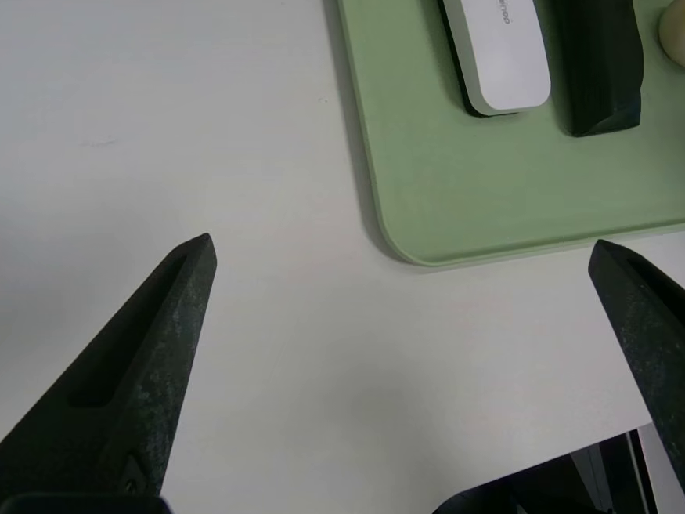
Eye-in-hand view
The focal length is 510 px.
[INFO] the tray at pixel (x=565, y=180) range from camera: 371 mm.
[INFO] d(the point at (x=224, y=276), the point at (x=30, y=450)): 216 mm.
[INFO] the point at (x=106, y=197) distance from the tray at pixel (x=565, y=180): 309 mm.
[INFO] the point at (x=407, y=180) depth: 328 mm.
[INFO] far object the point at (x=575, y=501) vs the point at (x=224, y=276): The point at (x=575, y=501).
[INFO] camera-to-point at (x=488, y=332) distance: 333 mm.
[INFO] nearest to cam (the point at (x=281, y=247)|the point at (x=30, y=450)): The point at (x=30, y=450).
